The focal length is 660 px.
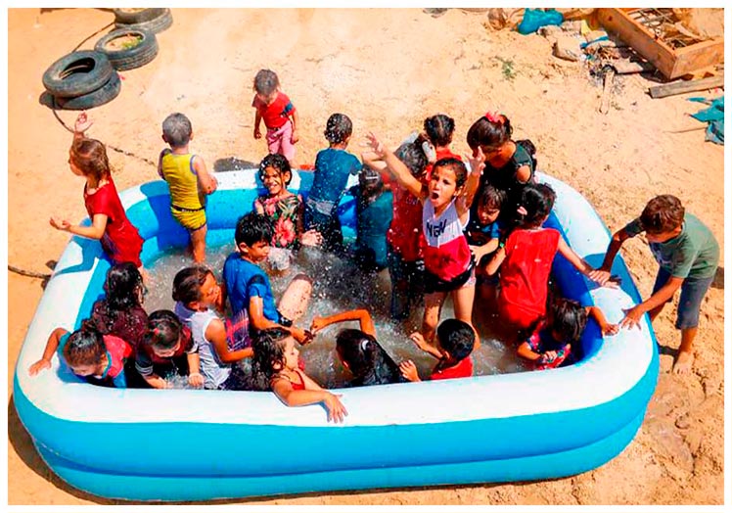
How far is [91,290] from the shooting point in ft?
14.0

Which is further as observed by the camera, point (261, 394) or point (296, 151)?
point (296, 151)

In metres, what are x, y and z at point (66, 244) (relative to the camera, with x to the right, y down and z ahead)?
(-2.50, -0.10, 5.51)

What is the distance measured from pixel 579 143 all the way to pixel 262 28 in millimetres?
4079

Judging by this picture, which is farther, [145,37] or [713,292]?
[145,37]

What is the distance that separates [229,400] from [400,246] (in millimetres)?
1446

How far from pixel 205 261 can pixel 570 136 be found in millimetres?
3751

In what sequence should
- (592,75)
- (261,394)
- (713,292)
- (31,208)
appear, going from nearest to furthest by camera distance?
1. (261,394)
2. (713,292)
3. (31,208)
4. (592,75)

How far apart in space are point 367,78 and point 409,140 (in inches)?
123

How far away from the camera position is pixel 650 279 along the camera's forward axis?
5.08 meters

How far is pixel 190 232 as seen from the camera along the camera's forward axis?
16.1 ft

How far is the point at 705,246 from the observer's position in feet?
12.6

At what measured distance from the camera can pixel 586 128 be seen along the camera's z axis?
6.61 metres

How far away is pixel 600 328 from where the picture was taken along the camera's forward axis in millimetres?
3912

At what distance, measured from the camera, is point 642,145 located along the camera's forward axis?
20.9 ft

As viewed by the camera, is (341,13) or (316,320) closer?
(316,320)

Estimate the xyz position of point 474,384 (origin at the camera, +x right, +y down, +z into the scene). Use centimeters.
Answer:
(59, 69, 358)

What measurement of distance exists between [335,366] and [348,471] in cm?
81

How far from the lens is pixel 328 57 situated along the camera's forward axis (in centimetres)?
759

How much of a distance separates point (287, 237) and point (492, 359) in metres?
1.68

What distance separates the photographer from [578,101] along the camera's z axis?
693 cm

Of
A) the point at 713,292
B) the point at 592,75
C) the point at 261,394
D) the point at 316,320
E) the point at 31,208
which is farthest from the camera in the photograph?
the point at 592,75

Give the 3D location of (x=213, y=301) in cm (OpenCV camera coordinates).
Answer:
(-85, 25, 369)
